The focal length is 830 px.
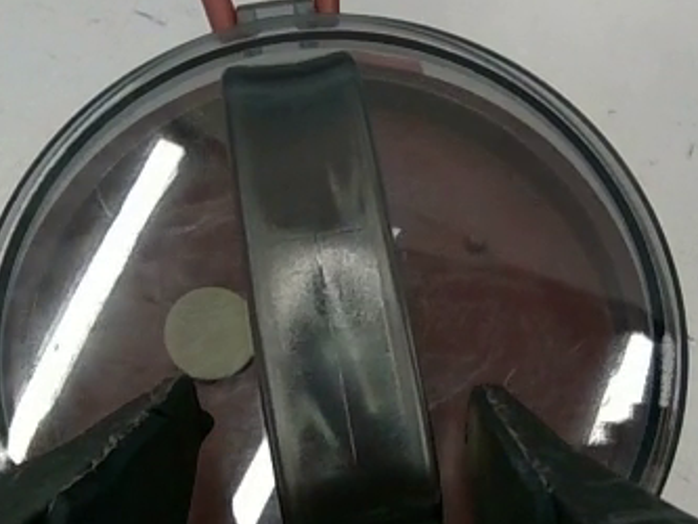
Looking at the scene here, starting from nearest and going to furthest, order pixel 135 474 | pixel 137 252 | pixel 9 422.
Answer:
pixel 135 474
pixel 9 422
pixel 137 252

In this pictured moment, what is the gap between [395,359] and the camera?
0.411ft

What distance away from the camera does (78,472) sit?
9.9cm

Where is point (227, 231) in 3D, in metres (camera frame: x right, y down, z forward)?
(-0.028, -0.007, 0.189)

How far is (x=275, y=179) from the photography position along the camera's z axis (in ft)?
0.447

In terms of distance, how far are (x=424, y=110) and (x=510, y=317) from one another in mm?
49

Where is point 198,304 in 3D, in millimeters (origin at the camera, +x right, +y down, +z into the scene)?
(-34, 10, 185)

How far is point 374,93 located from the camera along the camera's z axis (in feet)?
0.593

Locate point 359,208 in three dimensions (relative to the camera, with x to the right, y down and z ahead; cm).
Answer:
(0.2, -0.9, 13.4)

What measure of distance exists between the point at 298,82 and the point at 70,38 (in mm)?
257

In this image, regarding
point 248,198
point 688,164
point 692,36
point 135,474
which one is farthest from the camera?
point 692,36

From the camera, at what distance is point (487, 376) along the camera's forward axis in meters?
0.160

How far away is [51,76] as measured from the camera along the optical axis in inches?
14.21

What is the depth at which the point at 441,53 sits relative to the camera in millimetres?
183

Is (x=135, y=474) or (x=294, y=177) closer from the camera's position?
(x=135, y=474)

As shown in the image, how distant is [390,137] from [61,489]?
0.108 metres

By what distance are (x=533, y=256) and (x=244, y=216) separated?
67mm

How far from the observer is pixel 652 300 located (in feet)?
0.559

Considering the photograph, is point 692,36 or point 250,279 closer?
point 250,279

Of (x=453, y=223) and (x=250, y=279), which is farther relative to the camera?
(x=453, y=223)

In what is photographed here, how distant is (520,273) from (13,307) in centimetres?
10.4

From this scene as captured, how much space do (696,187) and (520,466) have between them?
10.97 inches

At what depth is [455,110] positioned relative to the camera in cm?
18.0
